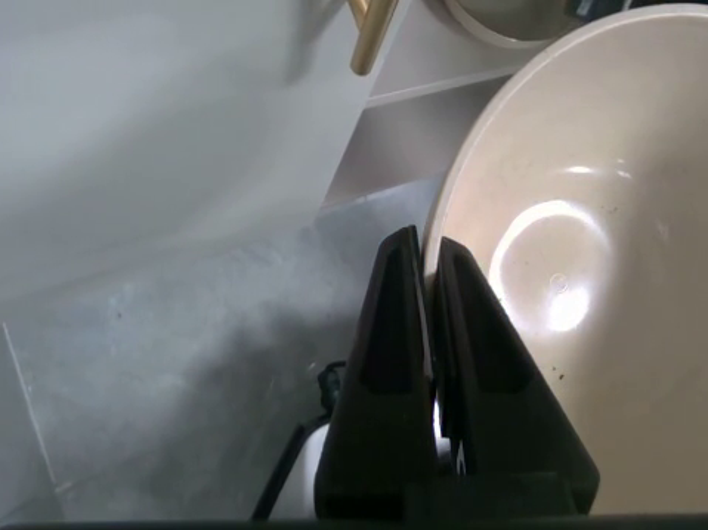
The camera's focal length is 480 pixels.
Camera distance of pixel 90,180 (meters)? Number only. 0.295
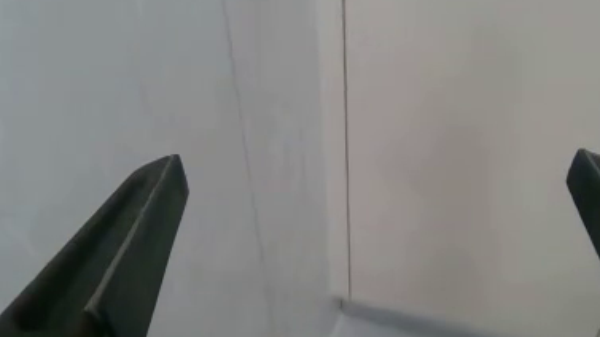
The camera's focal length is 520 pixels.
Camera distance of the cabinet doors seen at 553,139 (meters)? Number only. 0.627
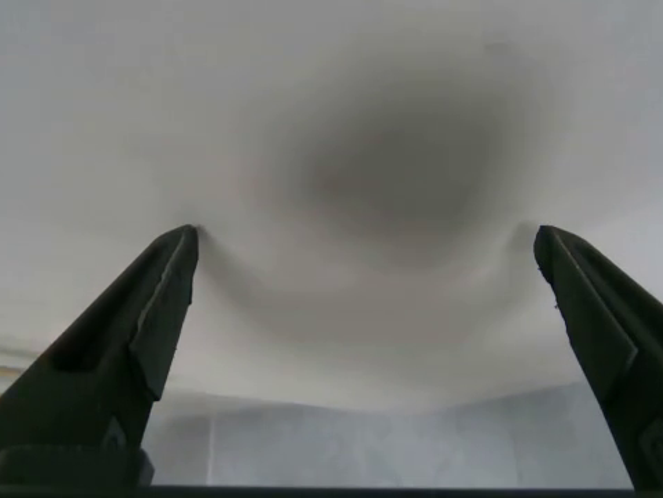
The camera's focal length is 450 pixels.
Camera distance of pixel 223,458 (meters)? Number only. 0.882
